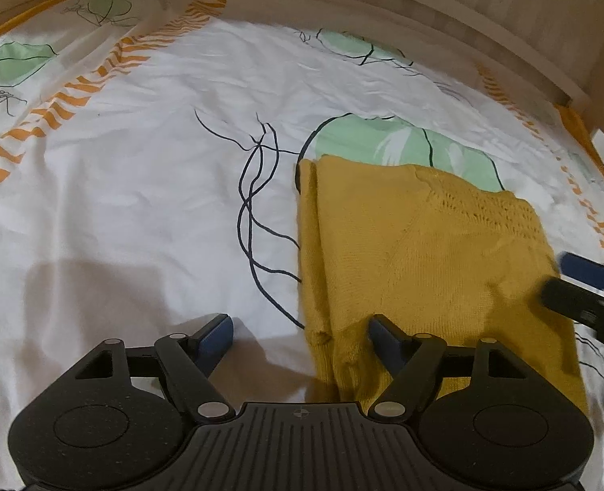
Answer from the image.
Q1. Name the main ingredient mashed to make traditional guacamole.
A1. Avocado

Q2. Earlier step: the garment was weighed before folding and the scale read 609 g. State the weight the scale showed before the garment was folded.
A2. The scale showed 609 g.

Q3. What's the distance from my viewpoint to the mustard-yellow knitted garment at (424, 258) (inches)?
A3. 7.7 inches

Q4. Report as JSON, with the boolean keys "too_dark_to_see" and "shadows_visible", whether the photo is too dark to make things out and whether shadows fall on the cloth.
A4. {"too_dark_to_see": false, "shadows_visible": true}

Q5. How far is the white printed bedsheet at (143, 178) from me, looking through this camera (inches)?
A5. 7.3 inches

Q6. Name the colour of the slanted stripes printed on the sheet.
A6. Orange

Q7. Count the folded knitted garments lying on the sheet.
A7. There is one folded knitted garment on the sheet.

